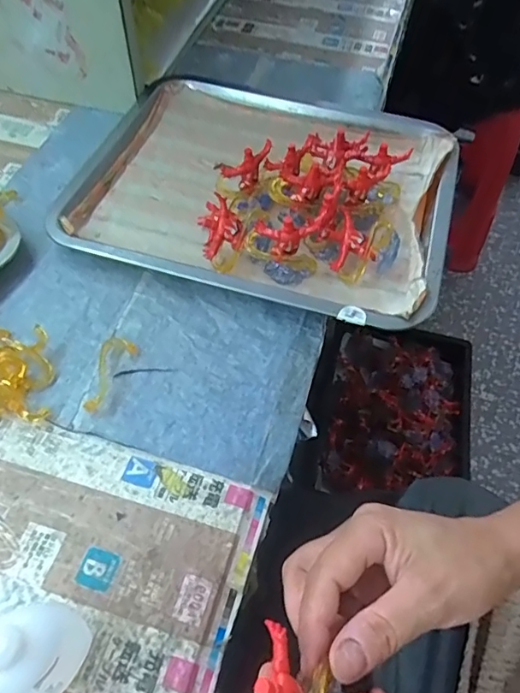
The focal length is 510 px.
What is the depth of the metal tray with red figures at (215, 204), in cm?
45.4
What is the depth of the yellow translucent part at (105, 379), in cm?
35.3
